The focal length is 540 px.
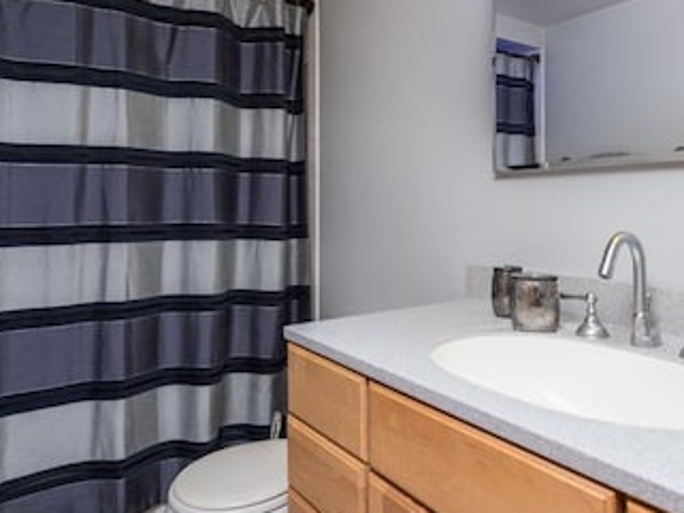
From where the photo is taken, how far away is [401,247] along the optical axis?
1.75 m

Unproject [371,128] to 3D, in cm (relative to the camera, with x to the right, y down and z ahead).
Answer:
(11, -45, 185)

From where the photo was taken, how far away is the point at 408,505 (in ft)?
2.85

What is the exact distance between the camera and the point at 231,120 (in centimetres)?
199

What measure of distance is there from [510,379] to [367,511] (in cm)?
37

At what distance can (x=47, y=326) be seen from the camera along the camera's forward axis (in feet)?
5.62

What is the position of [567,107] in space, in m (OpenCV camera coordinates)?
(0.53, -0.35, 1.21)

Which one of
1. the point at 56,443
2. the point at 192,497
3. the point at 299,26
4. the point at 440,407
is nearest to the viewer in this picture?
the point at 440,407

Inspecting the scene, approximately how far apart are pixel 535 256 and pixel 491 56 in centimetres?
53

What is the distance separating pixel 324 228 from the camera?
2.18 meters

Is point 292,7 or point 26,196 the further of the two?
point 292,7

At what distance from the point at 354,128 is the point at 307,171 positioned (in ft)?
1.12

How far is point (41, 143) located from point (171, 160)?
0.38m

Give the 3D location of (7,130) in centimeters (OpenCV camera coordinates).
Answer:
(-97, -38, 163)

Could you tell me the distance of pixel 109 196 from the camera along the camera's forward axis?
178 cm

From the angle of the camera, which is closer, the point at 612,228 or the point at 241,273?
the point at 612,228

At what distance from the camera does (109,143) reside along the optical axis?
5.78ft

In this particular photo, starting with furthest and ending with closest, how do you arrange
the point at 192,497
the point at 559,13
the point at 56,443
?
the point at 56,443 → the point at 192,497 → the point at 559,13

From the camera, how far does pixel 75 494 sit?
1792 mm

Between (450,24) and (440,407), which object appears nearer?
(440,407)

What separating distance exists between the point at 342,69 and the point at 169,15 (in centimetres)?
62

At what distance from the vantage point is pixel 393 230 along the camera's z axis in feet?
5.85

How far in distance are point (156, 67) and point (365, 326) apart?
3.99 ft
